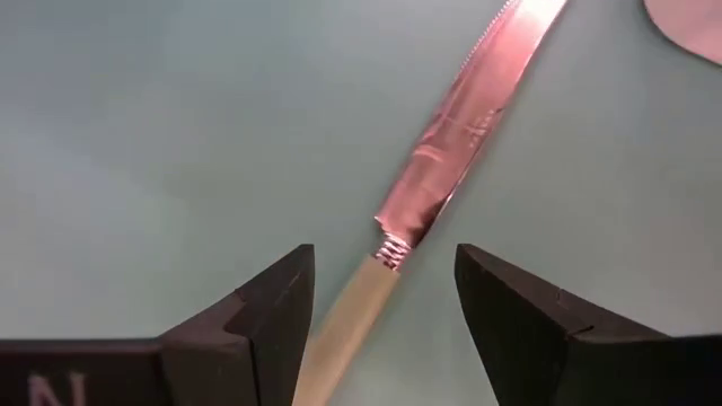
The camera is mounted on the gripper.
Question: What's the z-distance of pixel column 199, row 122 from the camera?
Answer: 13.5 cm

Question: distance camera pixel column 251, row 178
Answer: 13.2 cm

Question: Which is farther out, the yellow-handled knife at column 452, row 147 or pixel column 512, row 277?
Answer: the yellow-handled knife at column 452, row 147

